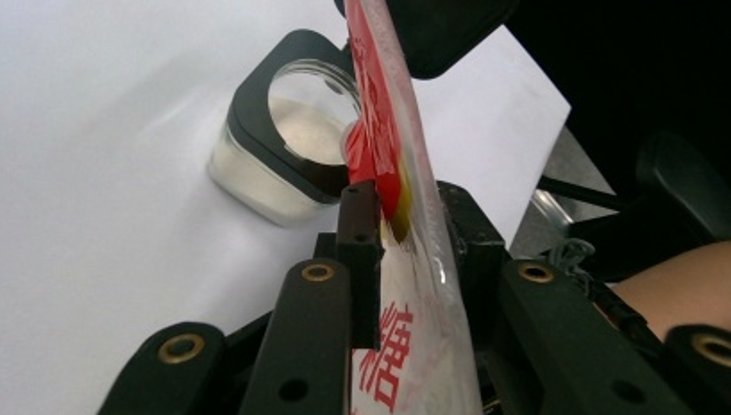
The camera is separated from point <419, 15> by eighteen centimetres.
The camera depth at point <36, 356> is eighteen centimetres.
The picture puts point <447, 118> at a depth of thirty-five centimetres.
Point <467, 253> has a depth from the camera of eight centimetres.
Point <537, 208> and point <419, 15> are one hundred thirty-eight centimetres apart.
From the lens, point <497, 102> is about thirty-eight centimetres away.
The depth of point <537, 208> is one hundred forty-two centimetres.
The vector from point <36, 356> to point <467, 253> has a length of twenty-one centimetres.
